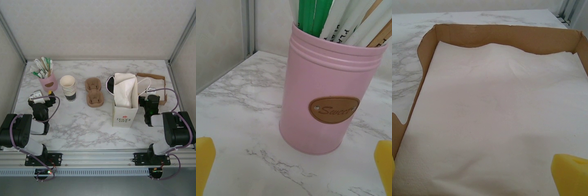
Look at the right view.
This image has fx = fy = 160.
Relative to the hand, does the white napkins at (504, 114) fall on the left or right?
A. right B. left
A
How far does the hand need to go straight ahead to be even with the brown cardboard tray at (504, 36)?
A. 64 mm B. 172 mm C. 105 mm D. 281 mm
B
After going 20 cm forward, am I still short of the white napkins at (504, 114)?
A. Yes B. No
B
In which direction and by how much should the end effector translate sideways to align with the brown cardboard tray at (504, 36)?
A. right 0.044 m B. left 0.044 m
A
